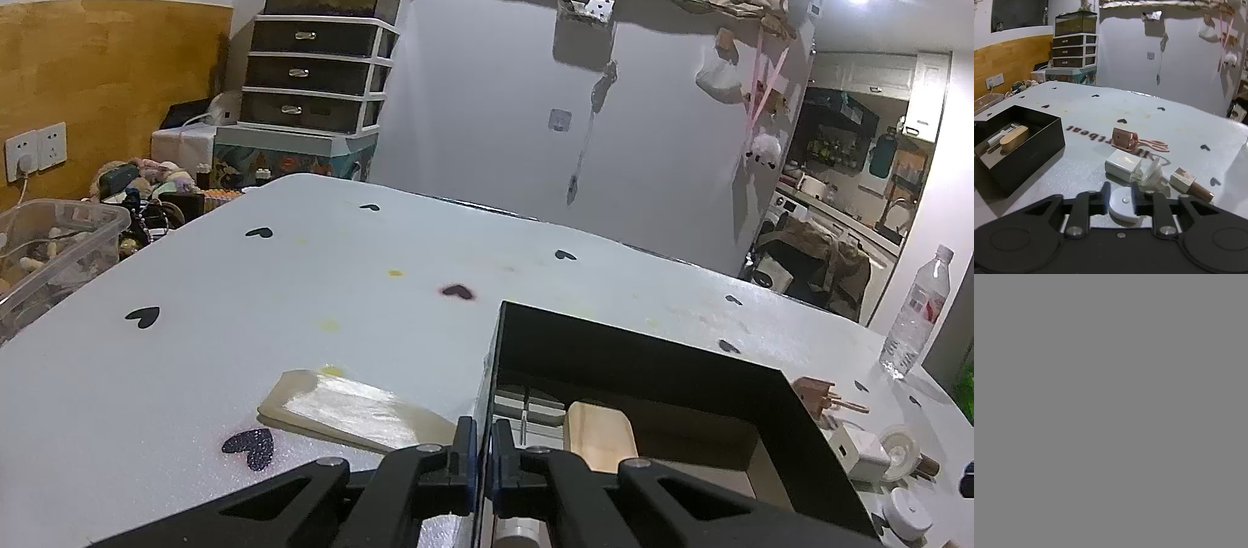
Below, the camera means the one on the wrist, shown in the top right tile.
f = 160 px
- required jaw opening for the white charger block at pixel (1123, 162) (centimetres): 4.8
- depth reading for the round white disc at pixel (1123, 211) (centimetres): 20.2
